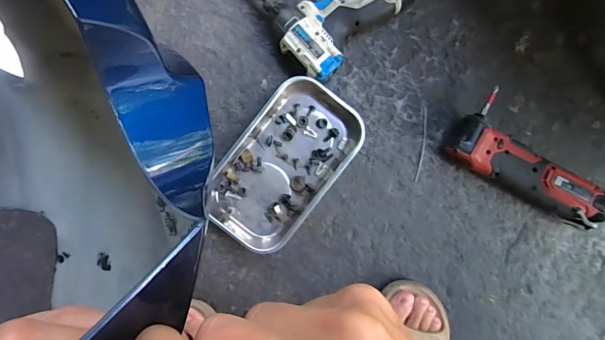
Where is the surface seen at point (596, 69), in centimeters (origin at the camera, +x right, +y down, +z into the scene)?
(40.5, -14.0, 54.5)

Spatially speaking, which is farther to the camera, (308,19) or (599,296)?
(599,296)

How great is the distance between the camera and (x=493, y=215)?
57.0 cm

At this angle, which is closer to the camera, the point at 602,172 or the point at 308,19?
the point at 308,19

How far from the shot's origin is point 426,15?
1.806 ft

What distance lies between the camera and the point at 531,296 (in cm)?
57.7

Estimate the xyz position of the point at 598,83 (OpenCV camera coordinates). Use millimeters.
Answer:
(409, -120, 547)

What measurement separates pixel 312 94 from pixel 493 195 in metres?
0.298

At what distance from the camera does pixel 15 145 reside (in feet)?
0.895

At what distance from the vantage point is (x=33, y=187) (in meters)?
0.286

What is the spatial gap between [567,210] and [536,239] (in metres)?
0.066

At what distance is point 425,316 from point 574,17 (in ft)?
1.516

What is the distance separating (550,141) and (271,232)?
16.35 inches

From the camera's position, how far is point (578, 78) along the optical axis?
0.545m

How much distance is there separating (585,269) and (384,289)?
30.0 centimetres

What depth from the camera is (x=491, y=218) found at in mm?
570

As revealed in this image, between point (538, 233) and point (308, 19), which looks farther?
point (538, 233)

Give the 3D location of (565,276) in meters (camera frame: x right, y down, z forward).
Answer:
(0.385, 0.156, 0.580)

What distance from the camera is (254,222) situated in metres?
0.539

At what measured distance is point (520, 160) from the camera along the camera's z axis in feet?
1.714

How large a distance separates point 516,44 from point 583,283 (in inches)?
14.39
